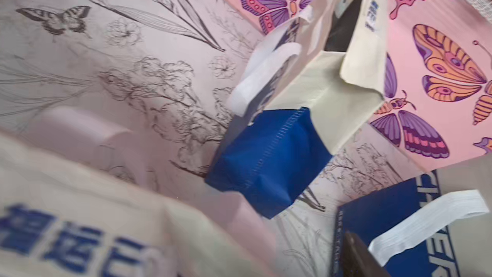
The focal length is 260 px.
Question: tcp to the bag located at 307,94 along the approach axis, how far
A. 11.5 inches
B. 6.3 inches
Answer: B

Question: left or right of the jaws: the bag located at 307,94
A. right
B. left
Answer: A

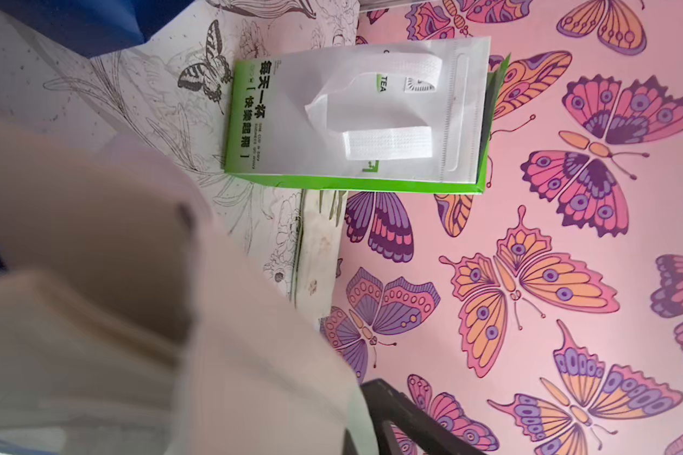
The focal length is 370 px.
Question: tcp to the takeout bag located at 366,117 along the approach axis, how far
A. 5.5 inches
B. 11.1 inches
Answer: B

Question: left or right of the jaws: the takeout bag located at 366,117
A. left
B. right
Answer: B

